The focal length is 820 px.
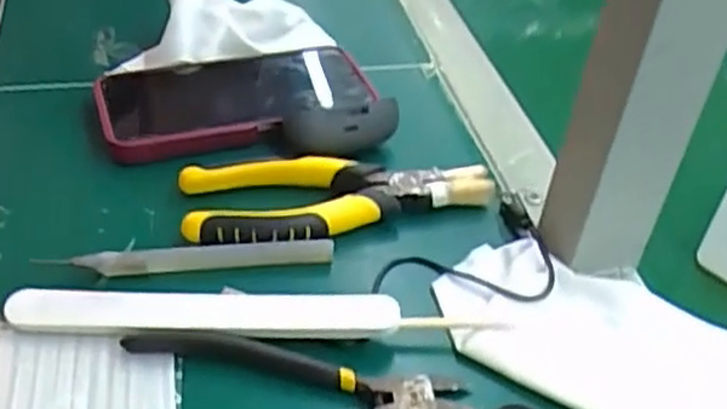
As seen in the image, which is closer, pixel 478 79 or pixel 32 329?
pixel 32 329

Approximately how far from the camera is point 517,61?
0.84m

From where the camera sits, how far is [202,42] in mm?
553

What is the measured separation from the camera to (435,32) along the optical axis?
2.070 feet

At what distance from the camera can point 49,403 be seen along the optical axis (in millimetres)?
340

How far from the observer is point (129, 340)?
359 mm

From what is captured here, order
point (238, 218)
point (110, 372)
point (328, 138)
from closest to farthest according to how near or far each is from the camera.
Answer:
point (110, 372) → point (238, 218) → point (328, 138)

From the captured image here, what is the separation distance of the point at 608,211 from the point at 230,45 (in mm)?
282

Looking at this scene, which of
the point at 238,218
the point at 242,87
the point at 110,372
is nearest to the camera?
the point at 110,372

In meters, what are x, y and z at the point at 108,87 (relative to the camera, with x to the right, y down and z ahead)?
(-0.161, -0.074, 0.517)

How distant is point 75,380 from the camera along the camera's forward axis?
0.35 meters

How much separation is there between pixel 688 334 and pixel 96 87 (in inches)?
14.28

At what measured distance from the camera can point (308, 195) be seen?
44.1 centimetres

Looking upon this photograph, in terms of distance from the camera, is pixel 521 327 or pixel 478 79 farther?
pixel 478 79

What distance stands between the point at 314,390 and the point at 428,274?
0.09 meters

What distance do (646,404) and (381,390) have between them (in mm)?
111

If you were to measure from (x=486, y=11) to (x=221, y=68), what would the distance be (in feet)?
1.41

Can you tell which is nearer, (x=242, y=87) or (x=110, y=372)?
(x=110, y=372)

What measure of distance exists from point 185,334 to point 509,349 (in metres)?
0.14

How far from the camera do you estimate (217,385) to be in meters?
0.36

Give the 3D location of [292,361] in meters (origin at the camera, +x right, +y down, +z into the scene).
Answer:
(-0.031, 0.068, 0.358)

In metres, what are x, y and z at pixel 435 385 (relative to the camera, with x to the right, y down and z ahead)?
(0.031, 0.078, 0.353)

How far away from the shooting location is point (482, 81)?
1.887 ft
